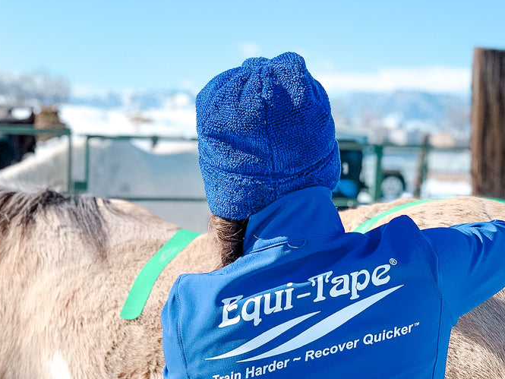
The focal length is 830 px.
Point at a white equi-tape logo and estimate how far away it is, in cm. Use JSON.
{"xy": [304, 335], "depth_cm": 138.9}
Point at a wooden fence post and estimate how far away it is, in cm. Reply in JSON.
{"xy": [493, 122], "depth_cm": 363.7}
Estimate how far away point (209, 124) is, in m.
1.393
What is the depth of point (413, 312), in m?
1.425
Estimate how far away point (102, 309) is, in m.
2.232
